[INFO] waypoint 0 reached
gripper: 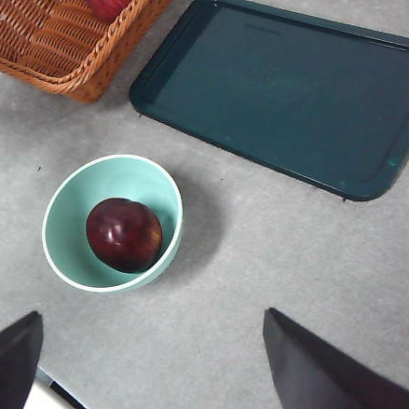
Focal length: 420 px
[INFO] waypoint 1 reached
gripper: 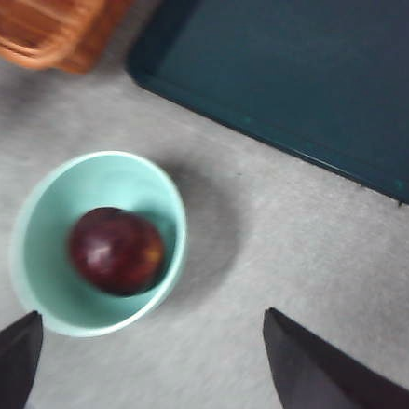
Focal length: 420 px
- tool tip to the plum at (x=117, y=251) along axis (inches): 5.2
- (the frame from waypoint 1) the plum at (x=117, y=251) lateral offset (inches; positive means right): -0.9
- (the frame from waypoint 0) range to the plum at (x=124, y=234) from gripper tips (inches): 8.1
